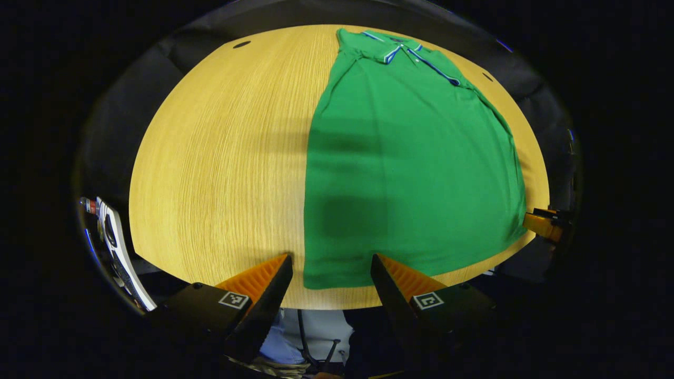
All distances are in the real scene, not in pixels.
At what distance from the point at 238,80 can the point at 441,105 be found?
318mm

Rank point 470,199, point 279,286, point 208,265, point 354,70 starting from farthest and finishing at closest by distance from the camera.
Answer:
1. point 354,70
2. point 470,199
3. point 208,265
4. point 279,286

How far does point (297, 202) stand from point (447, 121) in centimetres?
21.9

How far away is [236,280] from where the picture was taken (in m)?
0.09

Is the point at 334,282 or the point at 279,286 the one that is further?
the point at 334,282

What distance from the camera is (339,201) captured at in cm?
14.8

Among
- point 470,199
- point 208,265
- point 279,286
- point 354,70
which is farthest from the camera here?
point 354,70

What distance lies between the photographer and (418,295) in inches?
2.65

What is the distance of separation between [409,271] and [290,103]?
8.94 inches

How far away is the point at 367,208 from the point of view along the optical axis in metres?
0.15

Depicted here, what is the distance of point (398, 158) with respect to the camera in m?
0.16

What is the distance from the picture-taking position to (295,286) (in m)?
0.14

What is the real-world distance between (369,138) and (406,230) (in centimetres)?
10.7

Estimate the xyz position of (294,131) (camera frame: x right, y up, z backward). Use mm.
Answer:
(-43, 73, -161)

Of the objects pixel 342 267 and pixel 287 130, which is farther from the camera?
pixel 287 130

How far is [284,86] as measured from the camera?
175mm

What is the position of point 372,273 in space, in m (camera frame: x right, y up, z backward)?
(0.034, -0.082, -0.133)

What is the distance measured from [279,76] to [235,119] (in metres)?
0.10

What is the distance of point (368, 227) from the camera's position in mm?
144

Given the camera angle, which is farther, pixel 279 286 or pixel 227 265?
pixel 227 265

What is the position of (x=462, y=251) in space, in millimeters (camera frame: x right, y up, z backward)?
(147, -76, -142)

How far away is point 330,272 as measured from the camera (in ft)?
0.45
